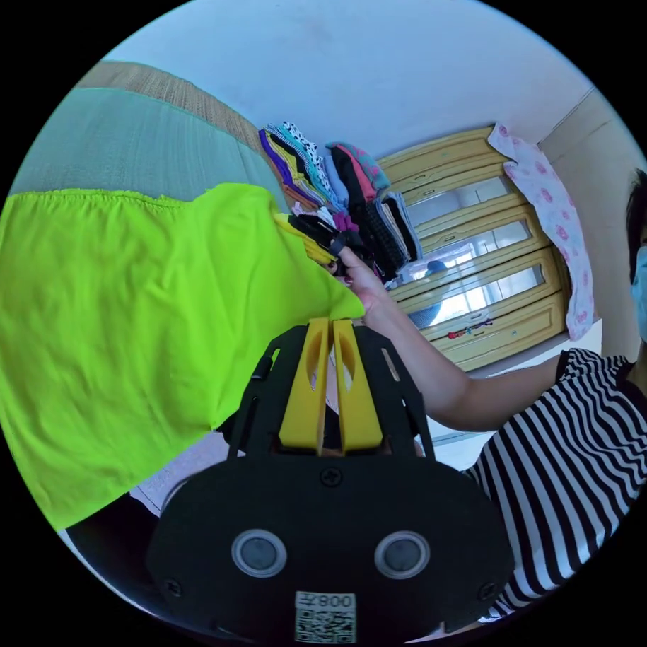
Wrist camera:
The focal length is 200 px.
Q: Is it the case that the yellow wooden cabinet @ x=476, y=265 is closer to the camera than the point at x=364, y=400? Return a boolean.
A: false
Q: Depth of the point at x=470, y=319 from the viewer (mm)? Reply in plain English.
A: The distance from the camera to the point at x=470, y=319 is 1339 millimetres.
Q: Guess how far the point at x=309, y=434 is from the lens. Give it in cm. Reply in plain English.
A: The estimated depth of the point at x=309, y=434 from the camera is 6.3 centimetres.
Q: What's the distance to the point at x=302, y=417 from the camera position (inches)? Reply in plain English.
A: From the lens, the point at x=302, y=417 is about 2.7 inches away.
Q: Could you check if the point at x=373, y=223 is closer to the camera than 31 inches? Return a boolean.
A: false
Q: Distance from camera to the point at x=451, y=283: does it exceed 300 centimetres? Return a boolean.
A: false
